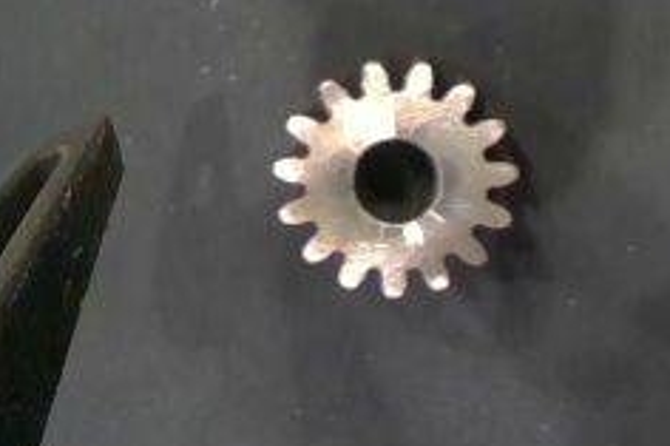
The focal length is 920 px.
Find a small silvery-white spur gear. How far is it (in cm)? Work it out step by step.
Position in the image: (396, 177)
Edges: (343, 253), (465, 82)
Size in pixels = √((465 − 343)² + (253 − 82)²) = 210 px
Actual size ≈ 3.8 cm
Depth = focal length × actual size ÷ size in pixels = 920 × 3.8 ÷ 210 = 16.6 cm
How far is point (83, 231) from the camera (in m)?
0.116
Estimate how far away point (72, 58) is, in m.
0.185
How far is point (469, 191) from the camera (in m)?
0.166
